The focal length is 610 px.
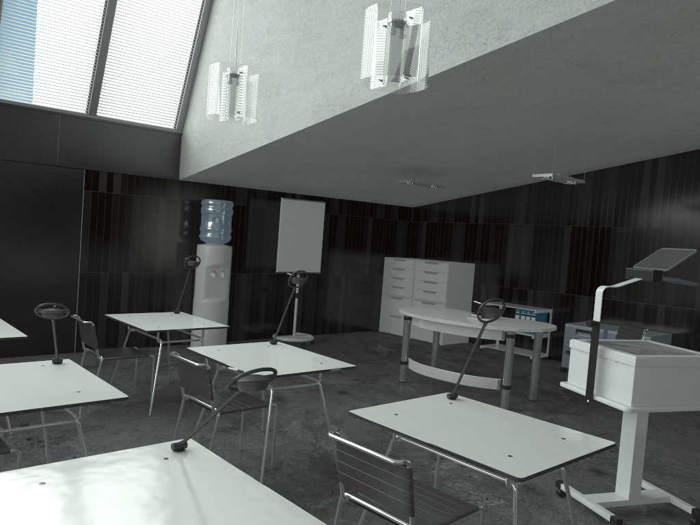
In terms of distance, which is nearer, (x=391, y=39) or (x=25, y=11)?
(x=391, y=39)

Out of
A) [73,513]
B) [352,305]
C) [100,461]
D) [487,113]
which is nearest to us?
[73,513]

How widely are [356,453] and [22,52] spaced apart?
5592 millimetres

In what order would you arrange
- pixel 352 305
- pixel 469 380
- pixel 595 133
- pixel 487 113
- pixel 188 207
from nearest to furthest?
pixel 487 113 < pixel 469 380 < pixel 595 133 < pixel 188 207 < pixel 352 305

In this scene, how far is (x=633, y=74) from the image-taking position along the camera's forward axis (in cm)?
436

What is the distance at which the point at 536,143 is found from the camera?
5.75 m

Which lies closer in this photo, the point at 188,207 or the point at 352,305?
the point at 188,207

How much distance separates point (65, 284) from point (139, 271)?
0.80 metres

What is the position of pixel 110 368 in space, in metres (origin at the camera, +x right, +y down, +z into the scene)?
(-2.37, 1.04, 5.99)

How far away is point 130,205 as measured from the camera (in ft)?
22.3

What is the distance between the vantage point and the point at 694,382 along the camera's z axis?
3144mm

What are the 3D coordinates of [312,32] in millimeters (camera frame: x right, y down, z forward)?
(-334, -2024, 5334)

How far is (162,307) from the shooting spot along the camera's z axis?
7154mm

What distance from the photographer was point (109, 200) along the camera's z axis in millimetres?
6646

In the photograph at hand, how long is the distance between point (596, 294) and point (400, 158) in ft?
12.0

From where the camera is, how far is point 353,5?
494 centimetres

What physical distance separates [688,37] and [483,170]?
3.55 meters

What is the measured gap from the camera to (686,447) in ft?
15.2

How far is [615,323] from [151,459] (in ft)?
21.3

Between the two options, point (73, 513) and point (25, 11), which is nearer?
point (73, 513)

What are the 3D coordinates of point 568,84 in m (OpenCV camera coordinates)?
(1.62, -1.32, 4.51)

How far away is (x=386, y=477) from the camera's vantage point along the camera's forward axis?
7.09 ft

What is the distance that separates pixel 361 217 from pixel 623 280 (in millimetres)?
3712
